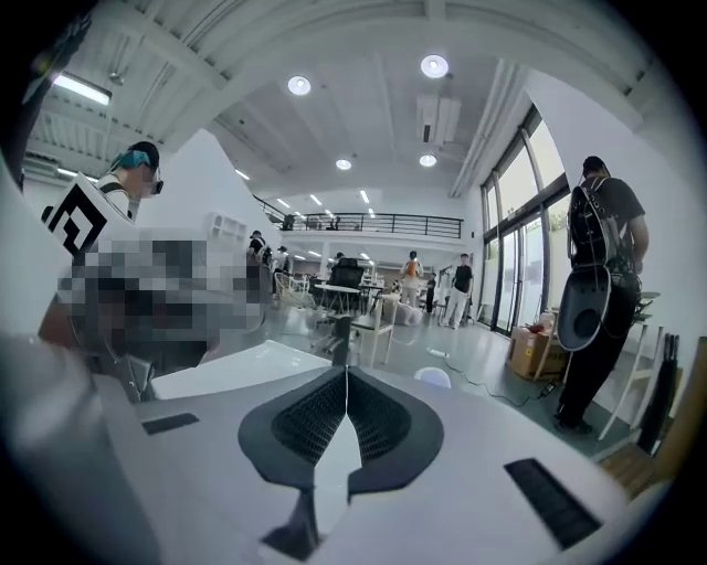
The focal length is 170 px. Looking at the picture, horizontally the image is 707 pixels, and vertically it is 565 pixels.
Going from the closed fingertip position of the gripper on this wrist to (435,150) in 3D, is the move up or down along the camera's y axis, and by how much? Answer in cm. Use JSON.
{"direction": "up", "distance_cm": 412.9}

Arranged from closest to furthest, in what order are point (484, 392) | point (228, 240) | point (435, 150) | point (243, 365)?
point (243, 365)
point (484, 392)
point (228, 240)
point (435, 150)

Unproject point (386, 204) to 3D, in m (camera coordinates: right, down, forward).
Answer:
(1.343, -3.163, 5.998)

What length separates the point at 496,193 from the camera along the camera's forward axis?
3.29m

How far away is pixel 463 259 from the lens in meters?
3.41

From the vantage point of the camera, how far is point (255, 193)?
7.00m

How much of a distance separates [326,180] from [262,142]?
2805 millimetres

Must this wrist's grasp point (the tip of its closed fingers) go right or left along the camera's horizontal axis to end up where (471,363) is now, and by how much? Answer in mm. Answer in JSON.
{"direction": "right", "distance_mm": 1364}

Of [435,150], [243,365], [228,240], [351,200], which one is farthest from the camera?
[351,200]

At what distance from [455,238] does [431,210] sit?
140.9 centimetres

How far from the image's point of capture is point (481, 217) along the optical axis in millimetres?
4132

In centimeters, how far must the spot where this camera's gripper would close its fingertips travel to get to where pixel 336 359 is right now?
35.8

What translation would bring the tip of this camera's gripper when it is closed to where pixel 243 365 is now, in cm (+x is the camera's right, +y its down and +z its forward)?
(-29.6, 17.0, 29.4)

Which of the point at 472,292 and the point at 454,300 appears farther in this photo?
the point at 472,292

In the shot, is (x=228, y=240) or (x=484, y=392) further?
(x=228, y=240)

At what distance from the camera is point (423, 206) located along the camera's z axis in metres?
5.54

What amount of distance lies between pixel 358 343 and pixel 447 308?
105.08 inches

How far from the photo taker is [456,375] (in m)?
1.31

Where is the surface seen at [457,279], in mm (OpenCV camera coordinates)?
(2380, -158, 3374)

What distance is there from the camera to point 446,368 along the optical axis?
147.2 cm

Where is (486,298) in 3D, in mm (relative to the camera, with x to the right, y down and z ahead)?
(3700, 319, 3854)

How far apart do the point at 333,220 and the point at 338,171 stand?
193.4cm

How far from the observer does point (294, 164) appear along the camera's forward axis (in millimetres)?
5628

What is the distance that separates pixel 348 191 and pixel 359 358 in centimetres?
642.3

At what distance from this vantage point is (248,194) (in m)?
3.67

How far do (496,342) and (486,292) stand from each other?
208.8cm

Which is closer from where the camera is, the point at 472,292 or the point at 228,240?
the point at 228,240
